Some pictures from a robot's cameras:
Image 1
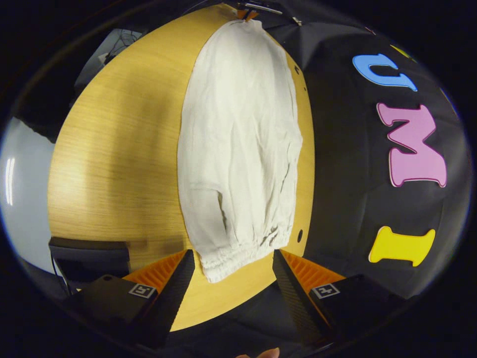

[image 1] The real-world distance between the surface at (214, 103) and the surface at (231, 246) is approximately 22 centimeters.
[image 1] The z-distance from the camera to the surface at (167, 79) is 13 centimeters.
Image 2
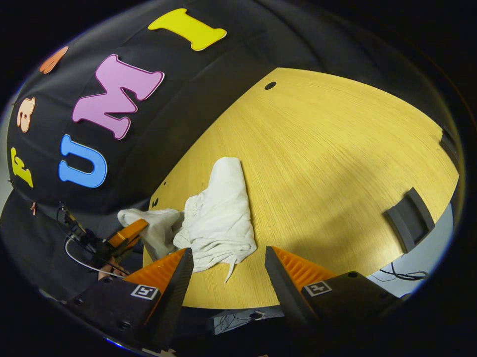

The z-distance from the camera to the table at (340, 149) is 23 centimeters.
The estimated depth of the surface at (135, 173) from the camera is 68 centimeters.
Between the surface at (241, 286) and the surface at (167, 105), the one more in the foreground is the surface at (241, 286).
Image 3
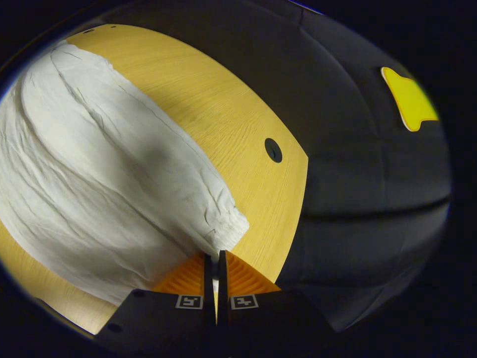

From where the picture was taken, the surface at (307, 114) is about 36 centimeters away.
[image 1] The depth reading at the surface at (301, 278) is 8 centimeters.
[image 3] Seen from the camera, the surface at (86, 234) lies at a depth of 7 centimeters.
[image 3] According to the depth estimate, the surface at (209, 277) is 9 centimeters from the camera.
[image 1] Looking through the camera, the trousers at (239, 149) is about 21 centimeters away.
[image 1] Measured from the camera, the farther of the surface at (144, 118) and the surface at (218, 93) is the surface at (218, 93).
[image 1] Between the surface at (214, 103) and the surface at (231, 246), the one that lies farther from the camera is the surface at (231, 246).
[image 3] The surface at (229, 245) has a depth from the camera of 15 centimeters.
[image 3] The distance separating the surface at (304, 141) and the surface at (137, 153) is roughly 44 centimeters.
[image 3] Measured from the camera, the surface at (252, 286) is 8 centimeters away.
